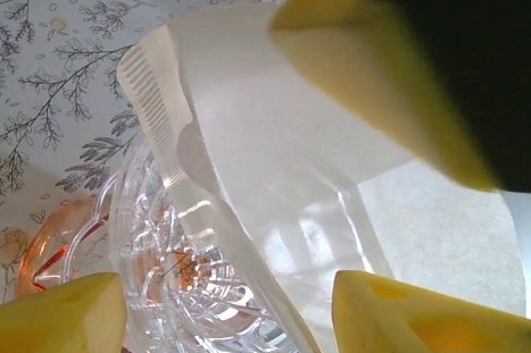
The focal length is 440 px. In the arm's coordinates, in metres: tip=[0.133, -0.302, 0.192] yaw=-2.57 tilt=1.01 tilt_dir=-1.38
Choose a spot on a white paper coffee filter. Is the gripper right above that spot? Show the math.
White paper coffee filter: pixel (307, 152)
Going straight down, the gripper lands at: (55, 325)
Offset right in the picture: about 0.039 m
Offset up in the picture: about 0.045 m
Picture right, in the arm's axes = (cos(yaw), sin(yaw)) = (cos(-2.57), sin(-2.57)) = (-0.841, -0.541)
Picture up, in the arm's axes = (-sin(yaw), cos(yaw)) = (0.541, -0.841)
Move = offset right * picture right + offset up * picture up = 0.039 * (-0.841, -0.541) + 0.045 * (0.541, -0.841) = (-0.008, -0.059) m
New position = tip + move = (0.133, -0.302) + (-0.008, -0.059) = (0.125, -0.361) m
Length of the move = sqrt((-0.008)^2 + (-0.059)^2) = 0.060 m
Lined up (within 0.02 m)? 0.060 >= 0.02, so no
